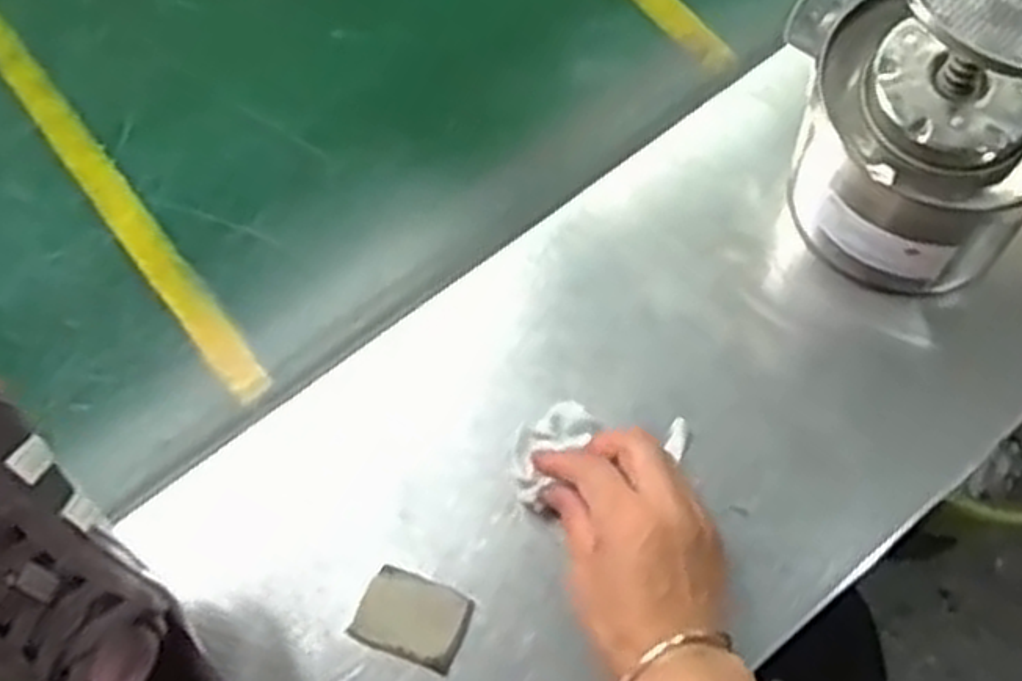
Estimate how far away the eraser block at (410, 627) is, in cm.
58.4
